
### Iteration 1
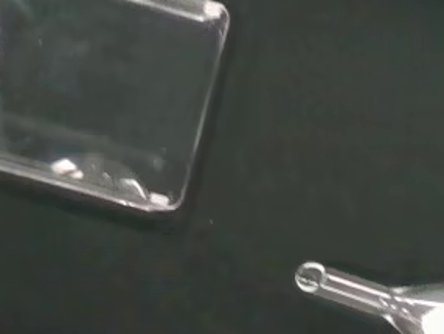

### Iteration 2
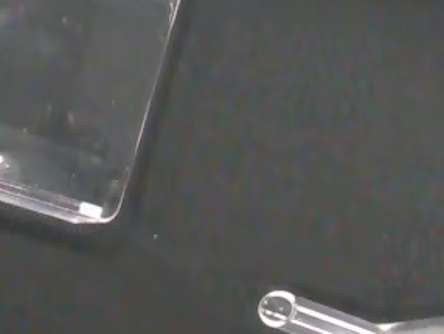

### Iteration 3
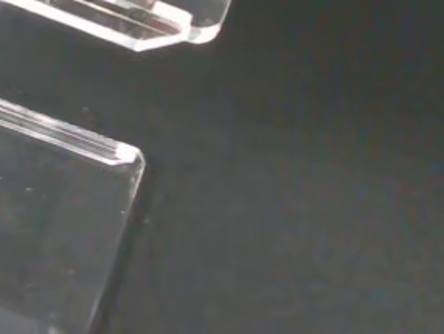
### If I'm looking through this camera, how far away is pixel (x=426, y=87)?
16.1 inches

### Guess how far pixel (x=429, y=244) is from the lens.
14.6 inches

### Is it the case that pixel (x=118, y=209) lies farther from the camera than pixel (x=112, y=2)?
yes

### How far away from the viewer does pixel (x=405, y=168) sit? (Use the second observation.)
13.0 inches

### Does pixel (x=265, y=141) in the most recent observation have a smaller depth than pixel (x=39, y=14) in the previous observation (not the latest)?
no

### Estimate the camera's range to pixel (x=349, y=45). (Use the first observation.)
16.1 inches

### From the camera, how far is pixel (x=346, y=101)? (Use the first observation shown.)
15.8 inches

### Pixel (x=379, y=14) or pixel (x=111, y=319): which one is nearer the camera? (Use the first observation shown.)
pixel (x=111, y=319)

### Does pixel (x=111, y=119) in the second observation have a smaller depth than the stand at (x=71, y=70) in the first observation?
yes

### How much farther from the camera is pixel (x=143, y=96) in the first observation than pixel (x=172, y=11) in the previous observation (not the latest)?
2.2 inches

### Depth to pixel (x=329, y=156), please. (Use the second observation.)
12.8 inches

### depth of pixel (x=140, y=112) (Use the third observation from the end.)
15.0 inches

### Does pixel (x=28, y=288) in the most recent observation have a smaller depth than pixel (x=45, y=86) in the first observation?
yes

